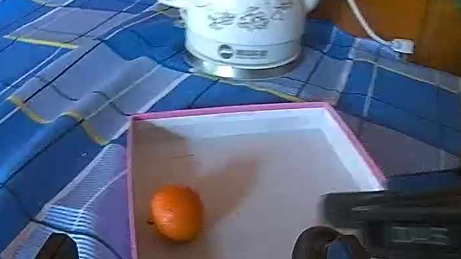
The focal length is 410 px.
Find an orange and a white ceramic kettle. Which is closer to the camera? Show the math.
Orange: at (177, 212), depth ≈ 26.0 cm
White ceramic kettle: at (245, 0), depth ≈ 43.0 cm
Depths: 26.0 < 43.0
Closer to the camera: orange
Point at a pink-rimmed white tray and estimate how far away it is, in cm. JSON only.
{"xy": [343, 132], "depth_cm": 34.7}
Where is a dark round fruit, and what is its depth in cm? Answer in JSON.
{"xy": [308, 257], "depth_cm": 23.9}
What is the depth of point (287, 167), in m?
0.344
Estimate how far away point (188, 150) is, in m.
0.360
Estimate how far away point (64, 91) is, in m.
0.434
